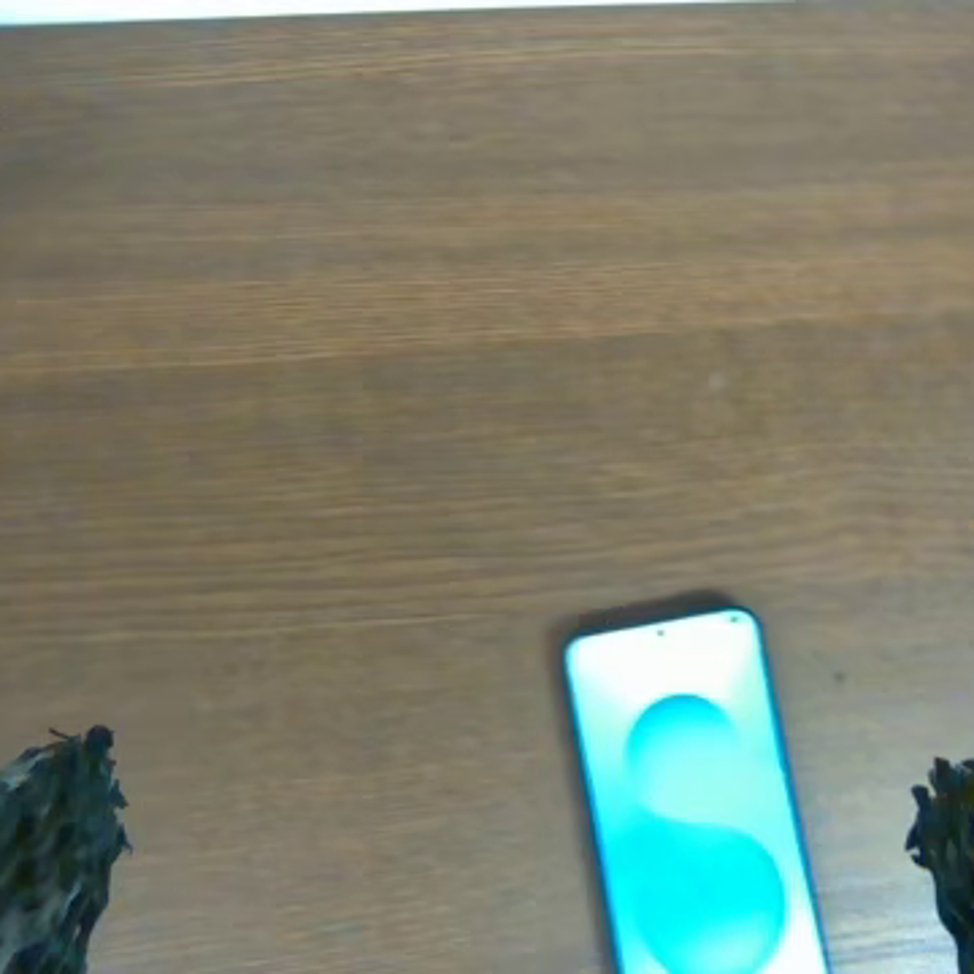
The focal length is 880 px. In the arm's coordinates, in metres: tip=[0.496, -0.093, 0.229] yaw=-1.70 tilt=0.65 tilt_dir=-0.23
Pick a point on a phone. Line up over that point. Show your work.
Phone: at (702, 850)
Spot straight below the gripper: (484, 700)
Error right in the picture: about 0.079 m
Error up in the picture: about -0.052 m
Picture right, in the arm's axes = (cos(yaw), sin(yaw)) = (cos(-1.70), sin(-1.70)) = (-0.129, -0.992)
Picture up, in the arm's axes = (-sin(yaw), cos(yaw)) = (0.992, -0.129)
Move = error right * picture right + error up * picture up = 0.079 * (-0.129, -0.992) + (-0.052) * (0.992, -0.129) = (-0.062, -0.072) m
Target = tip + move = (0.496, -0.093) + (-0.062, -0.072) = (0.434, -0.165) m
Length of the move = sqrt((-0.062)^2 + (-0.072)^2) = 0.095 m
Lined up already (within 0.02 m)? 0.095 >= 0.02, so no
